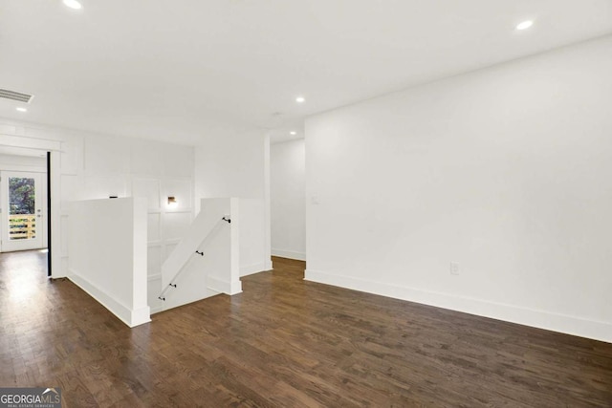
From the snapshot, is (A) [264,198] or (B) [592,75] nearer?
(B) [592,75]

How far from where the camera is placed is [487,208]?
10.2 feet

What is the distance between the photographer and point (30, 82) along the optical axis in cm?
326

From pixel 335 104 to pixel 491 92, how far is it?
197 centimetres

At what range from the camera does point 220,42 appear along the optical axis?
2545 millimetres

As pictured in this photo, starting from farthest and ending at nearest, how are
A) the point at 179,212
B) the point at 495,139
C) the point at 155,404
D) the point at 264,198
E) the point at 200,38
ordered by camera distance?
the point at 179,212, the point at 264,198, the point at 495,139, the point at 200,38, the point at 155,404

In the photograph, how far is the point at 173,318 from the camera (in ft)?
10.3

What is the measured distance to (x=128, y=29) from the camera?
2324mm

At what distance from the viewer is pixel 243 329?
113 inches

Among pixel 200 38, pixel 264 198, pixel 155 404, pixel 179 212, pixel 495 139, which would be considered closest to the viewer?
pixel 155 404

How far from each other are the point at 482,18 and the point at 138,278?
13.3 feet

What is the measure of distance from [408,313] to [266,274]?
2.66m

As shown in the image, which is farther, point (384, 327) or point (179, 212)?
point (179, 212)

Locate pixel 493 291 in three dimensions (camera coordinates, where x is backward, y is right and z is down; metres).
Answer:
(-3.06, 2.06, 0.96)

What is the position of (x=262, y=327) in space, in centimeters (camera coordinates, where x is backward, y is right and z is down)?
(-291, -45, 128)

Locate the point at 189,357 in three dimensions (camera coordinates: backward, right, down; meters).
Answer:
(-2.35, -0.98, 1.29)

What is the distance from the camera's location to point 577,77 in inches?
105

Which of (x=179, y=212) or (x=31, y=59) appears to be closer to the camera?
(x=31, y=59)

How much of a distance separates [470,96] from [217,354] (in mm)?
3732

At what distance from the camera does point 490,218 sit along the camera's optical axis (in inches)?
121

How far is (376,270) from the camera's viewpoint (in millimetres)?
3922

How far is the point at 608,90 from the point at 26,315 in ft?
21.5

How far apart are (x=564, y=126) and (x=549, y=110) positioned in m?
0.21
